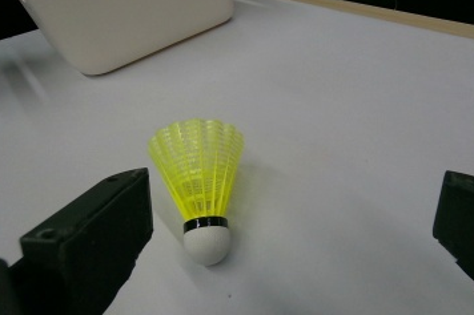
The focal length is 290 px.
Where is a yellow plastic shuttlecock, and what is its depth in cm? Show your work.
Position in the image: (196, 146)
Endpoints: (187, 121), (229, 235)
Apparent size = √((229 − 187)² + (235 − 121)²) = 121 px
True size ≈ 7.4 cm
Depth = focal length × true size ÷ apparent size = 290 × 7.4 ÷ 121 = 17.7 cm
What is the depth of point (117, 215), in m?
0.073
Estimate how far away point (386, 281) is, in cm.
15.1
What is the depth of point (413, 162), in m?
0.205
